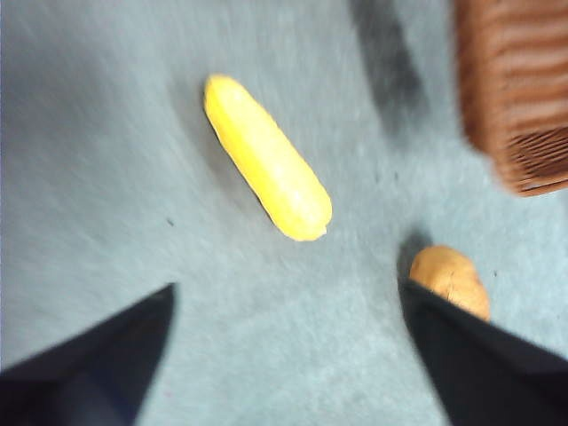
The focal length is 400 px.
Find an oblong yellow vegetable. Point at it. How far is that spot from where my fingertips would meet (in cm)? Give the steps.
Where the fingertips would meet: at (290, 294), depth ≈ 13.3 cm
Oblong yellow vegetable: at (290, 193), depth ≈ 27.9 cm
Forward = object depth − fingertip depth = 27.9 − 13.3 = 14.6 cm
Right of the fingertips ≈ 0.0 cm
Down from the fingertips ≈ -4.1 cm
Distance = √(forward² + right² + down²) = √(14.6² + 0.0² + (-4.1)²) = 15.2 cm
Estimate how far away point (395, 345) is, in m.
0.354
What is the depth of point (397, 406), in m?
0.346
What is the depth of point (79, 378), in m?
0.082
